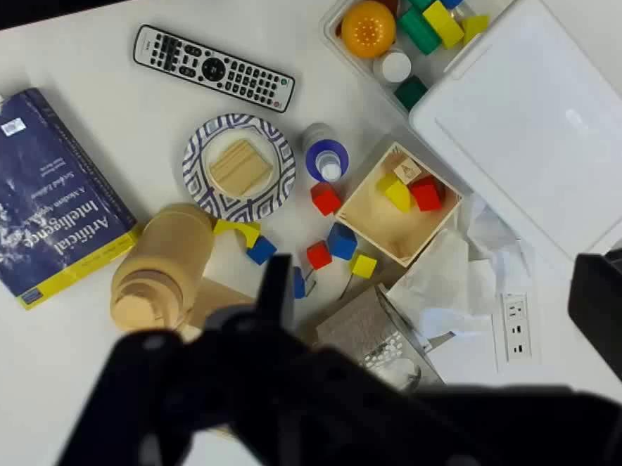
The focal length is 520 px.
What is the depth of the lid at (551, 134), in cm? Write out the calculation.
True span ≈ 19.9 cm
Opposite edges: (484, 198), (607, 82)
Apparent span = sqrt((607 - 484)^2 + (198 - 82)^2) = 169 px
Depth = focal length * true span / apparent span = 520 * 19.9 / 169 = 61.2 cm
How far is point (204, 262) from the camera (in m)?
0.663
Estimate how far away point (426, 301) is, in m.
0.771
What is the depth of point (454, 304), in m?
0.774
